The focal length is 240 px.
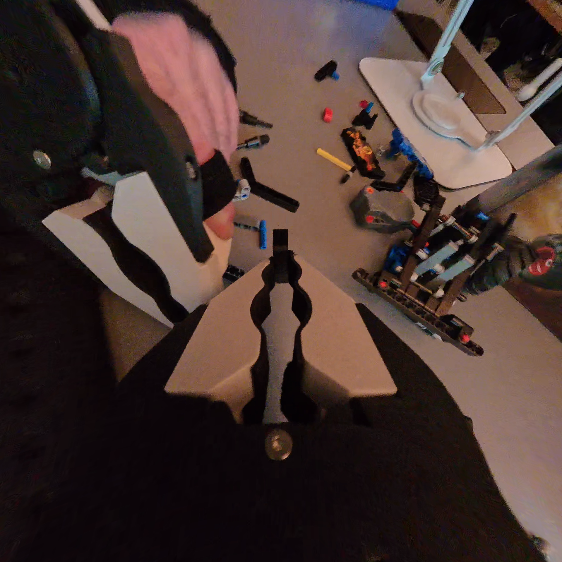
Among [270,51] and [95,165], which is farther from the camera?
[270,51]

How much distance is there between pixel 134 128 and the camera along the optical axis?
7.5 centimetres

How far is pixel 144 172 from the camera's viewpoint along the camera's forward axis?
83mm

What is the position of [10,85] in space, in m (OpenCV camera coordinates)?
(-0.079, -0.057, 0.069)

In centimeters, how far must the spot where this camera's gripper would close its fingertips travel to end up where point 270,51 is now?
27.6

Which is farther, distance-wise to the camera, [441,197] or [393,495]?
[441,197]

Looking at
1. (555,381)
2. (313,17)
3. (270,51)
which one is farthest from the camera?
(313,17)

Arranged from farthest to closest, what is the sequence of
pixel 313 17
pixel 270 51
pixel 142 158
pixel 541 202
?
pixel 313 17 > pixel 270 51 > pixel 541 202 > pixel 142 158

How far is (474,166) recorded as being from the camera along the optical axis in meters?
0.30

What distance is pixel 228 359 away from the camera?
72 millimetres

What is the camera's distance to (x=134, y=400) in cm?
6.1

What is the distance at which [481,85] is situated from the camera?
1.283 feet

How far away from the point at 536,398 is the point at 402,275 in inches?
6.86

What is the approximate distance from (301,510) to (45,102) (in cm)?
12.3

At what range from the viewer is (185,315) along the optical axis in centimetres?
13.9

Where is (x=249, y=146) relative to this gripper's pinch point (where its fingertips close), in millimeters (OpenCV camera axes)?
(-29, -107, 61)

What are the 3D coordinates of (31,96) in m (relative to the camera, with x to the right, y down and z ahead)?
(-0.074, -0.055, 0.070)

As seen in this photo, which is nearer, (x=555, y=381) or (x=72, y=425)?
(x=72, y=425)

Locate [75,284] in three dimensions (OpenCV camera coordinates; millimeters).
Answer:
(-115, 2, 132)

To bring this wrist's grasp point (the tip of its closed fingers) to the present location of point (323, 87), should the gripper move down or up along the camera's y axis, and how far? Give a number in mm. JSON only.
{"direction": "up", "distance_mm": 211}

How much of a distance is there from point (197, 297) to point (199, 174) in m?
0.06

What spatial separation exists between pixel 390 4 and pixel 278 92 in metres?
0.34

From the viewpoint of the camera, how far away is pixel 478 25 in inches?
54.73

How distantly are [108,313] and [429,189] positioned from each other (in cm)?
31.8

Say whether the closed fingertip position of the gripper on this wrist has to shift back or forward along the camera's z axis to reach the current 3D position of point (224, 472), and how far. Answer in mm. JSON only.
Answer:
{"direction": "back", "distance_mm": 107}

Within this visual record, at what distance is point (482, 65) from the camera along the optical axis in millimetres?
421

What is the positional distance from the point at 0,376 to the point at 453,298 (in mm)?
264
